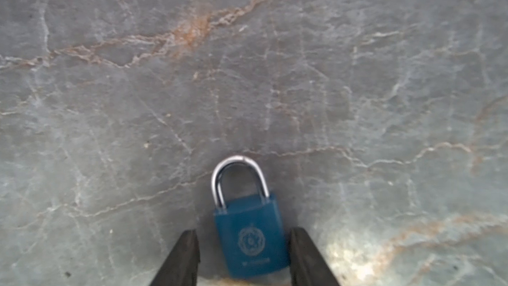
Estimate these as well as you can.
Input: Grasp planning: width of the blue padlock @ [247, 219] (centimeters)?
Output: 2.5 cm
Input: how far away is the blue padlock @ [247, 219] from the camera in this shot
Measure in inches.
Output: 3.6 in
